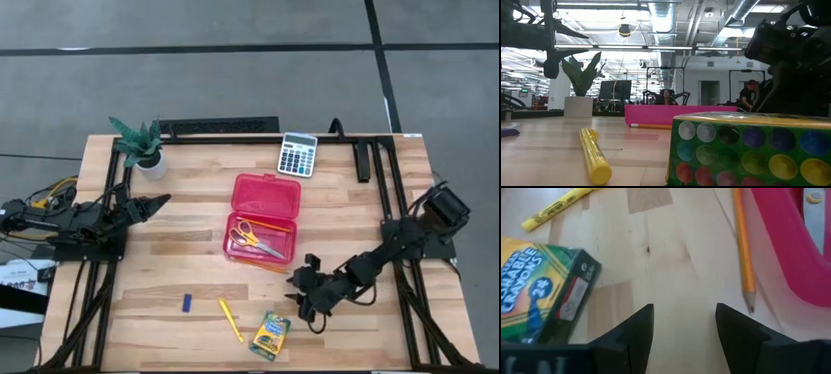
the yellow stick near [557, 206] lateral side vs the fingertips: Left
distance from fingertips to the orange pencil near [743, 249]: 7.5 centimetres
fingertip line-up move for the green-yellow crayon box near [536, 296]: Left: 9.4 centimetres and up: 0.9 centimetres
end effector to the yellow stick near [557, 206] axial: 11.7 centimetres
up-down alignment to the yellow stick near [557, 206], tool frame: Up: 7.0 centimetres
